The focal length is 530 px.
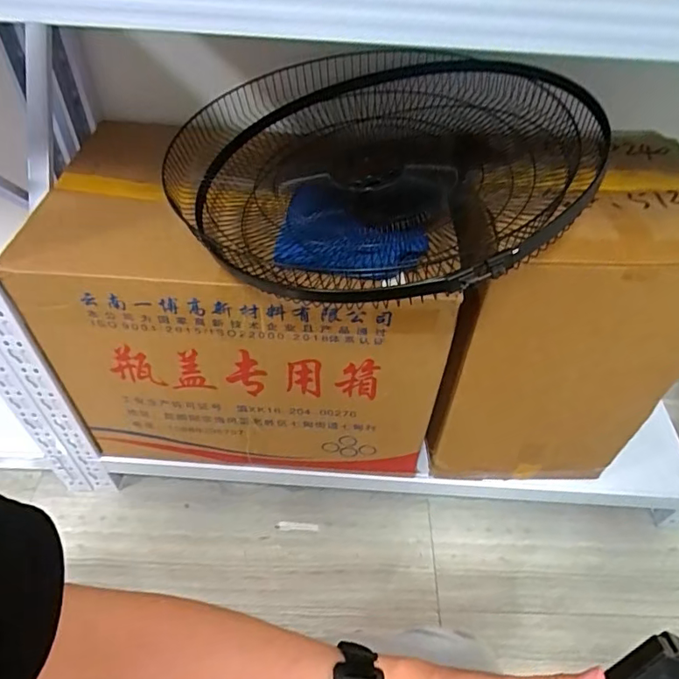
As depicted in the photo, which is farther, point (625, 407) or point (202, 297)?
point (625, 407)

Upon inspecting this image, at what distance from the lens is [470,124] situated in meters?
0.756

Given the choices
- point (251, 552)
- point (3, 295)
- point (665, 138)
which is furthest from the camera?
point (251, 552)

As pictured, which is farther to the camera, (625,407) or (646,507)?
(646,507)

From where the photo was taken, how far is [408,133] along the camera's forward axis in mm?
772

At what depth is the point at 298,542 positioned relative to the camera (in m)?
1.028

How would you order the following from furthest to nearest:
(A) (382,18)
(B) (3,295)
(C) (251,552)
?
1. (C) (251,552)
2. (B) (3,295)
3. (A) (382,18)

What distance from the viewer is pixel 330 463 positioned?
3.127 feet

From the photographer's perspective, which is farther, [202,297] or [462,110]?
[462,110]

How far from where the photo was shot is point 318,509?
3.546 ft

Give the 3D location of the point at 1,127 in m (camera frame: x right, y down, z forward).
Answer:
(-0.623, -0.391, 0.970)

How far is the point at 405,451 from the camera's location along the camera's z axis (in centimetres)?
90.0

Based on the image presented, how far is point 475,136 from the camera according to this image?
755mm

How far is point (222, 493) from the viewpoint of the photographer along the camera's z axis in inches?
42.56

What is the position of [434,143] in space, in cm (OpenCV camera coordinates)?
(13.8, -28.4, 76.6)

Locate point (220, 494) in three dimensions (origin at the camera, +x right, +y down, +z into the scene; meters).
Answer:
(-0.245, 0.318, 1.080)

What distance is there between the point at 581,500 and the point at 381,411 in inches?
19.29

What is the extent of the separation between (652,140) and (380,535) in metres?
0.824

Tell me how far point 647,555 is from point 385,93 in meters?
0.995

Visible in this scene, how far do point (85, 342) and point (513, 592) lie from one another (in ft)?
2.845

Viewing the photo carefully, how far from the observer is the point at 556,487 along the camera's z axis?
99.4 centimetres

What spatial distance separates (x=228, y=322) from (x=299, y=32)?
14.36 inches

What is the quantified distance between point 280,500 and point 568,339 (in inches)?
26.12
